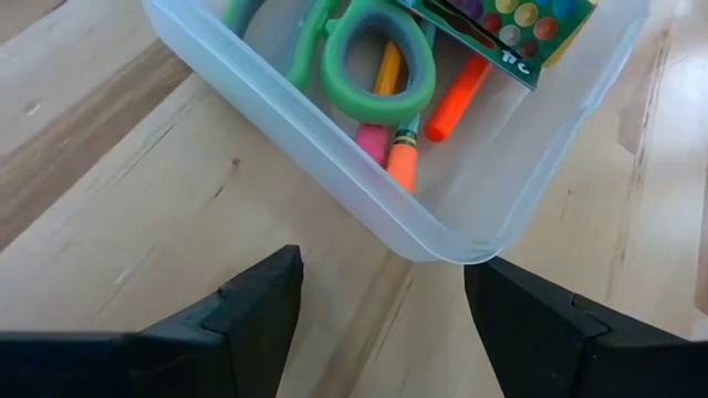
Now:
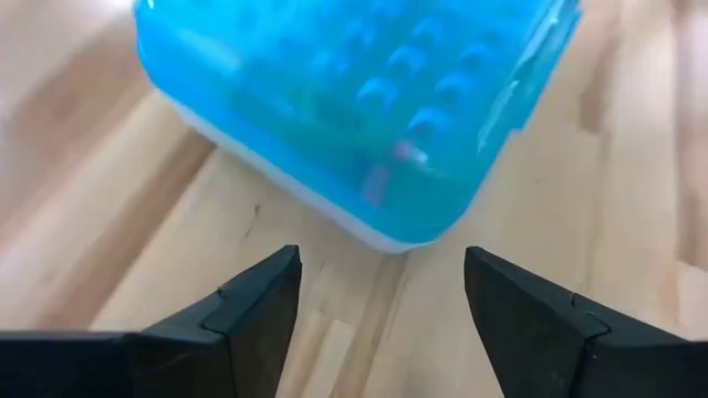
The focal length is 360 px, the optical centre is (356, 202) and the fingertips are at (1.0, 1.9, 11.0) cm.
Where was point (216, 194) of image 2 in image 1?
[186, 132]
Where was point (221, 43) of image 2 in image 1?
out of view
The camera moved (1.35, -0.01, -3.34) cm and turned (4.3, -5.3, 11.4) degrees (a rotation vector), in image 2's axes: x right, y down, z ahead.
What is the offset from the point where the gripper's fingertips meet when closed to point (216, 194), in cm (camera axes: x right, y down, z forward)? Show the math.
Match in image 1: (186, 132)
Lens distortion: small
With the camera's turn undone = (186, 132) rotated by (-4.3, 5.3, -11.4) degrees = (219, 192)
Shift in x = 219 - 216 = 3 px, too small to triangulate
Depth by eye ≈ 15.1 cm
Right of the camera = (x - centre x) · depth / focal length = (216 - 356) · 15.1 / 360 = -5.9 cm
Down from the camera = (y - centre y) · depth / focal length = (194 - 202) · 15.1 / 360 = -0.3 cm
From the fingertips = (right, down, depth) - fingertips = (-5.9, -0.3, 15.1) - (1.0, 1.9, 11.0) = (-6.9, -2.2, 4.1) cm
Between the fingers? no
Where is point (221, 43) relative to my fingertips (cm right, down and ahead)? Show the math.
Match in image 1: out of view, so can't triangulate
Depth by eye ≈ 10.4 cm
Right of the camera = (x - centre x) · depth / focal length = (221 - 356) · 10.4 / 360 = -3.9 cm
Down from the camera = (y - centre y) · depth / focal length = (43 - 202) · 10.4 / 360 = -4.6 cm
From the fingertips = (right, down, depth) - fingertips = (-3.9, -4.6, 10.4) - (1.0, 1.9, 11.0) = (-4.9, -6.5, -0.6) cm
Between the fingers? no
